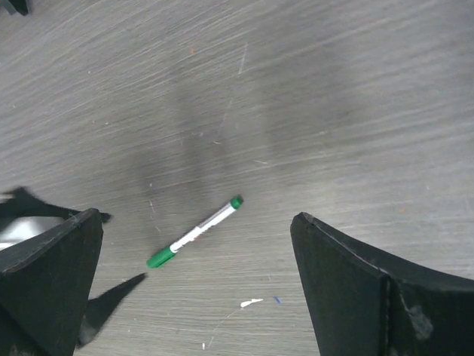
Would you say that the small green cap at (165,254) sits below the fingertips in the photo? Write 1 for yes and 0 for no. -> 1.
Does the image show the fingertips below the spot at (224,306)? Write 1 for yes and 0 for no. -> 0.
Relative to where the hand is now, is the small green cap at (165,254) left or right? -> Left.
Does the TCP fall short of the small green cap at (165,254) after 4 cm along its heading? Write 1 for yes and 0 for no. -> 1
